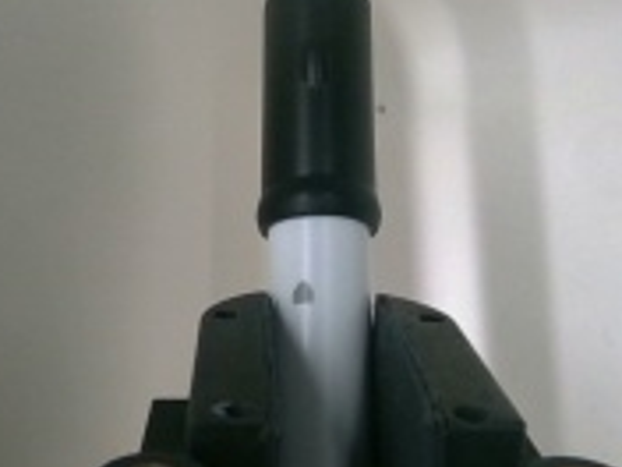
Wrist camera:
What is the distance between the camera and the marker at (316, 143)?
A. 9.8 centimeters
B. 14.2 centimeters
A
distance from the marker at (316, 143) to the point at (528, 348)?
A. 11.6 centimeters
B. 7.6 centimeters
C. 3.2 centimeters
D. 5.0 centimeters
A
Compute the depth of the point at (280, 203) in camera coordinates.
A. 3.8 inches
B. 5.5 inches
A
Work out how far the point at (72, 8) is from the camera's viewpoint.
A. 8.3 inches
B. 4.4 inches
B
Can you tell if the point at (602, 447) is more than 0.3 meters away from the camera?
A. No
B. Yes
A
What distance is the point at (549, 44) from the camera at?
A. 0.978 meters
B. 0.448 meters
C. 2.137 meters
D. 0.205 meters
D
